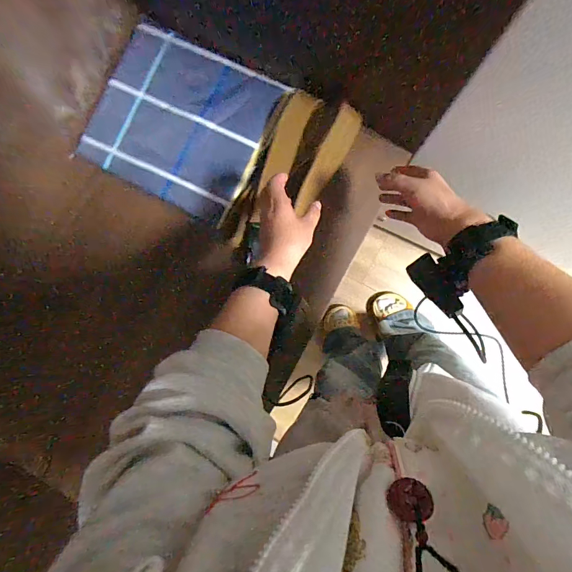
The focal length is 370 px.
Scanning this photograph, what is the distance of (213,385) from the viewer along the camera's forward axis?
293 millimetres

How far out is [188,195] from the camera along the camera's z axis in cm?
61.5

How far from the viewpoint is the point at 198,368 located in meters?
0.305

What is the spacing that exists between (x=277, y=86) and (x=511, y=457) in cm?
59.7

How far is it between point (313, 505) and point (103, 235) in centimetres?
66.6

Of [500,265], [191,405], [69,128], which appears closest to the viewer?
[191,405]

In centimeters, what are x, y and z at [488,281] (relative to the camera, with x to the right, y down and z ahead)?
(19.1, -0.4, 35.2)

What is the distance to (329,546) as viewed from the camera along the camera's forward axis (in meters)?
0.159

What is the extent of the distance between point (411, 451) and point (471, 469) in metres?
0.036

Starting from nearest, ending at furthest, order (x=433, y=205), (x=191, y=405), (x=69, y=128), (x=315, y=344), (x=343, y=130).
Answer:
1. (x=191, y=405)
2. (x=433, y=205)
3. (x=343, y=130)
4. (x=69, y=128)
5. (x=315, y=344)

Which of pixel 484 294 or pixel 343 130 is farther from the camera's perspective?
pixel 343 130

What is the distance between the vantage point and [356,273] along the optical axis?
1247 mm

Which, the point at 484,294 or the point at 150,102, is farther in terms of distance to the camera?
the point at 150,102

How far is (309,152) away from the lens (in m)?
0.551

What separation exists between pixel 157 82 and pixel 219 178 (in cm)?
18.6

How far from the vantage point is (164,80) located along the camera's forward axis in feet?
2.027

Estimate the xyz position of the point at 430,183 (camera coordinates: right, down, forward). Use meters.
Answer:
(0.163, -0.115, 0.421)

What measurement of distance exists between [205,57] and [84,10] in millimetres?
180

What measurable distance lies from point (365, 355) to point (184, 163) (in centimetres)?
62.8

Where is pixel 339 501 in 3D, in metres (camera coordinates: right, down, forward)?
(0.026, 0.103, 0.179)

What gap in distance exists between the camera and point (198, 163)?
2.046 ft

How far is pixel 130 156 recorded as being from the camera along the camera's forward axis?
62.2 cm

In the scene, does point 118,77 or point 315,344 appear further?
point 315,344
